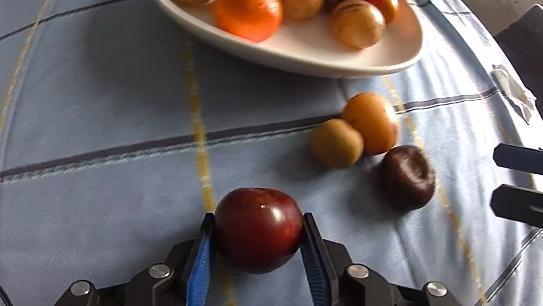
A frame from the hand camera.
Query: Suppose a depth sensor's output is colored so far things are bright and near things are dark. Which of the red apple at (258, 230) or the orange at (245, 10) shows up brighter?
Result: The orange
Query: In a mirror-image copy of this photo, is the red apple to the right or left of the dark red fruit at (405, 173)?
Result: Right
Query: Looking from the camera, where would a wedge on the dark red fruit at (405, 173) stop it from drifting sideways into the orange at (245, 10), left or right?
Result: Left
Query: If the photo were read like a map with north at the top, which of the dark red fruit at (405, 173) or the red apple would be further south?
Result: The red apple
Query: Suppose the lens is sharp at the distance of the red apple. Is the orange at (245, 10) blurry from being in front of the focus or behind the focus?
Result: Behind the focus
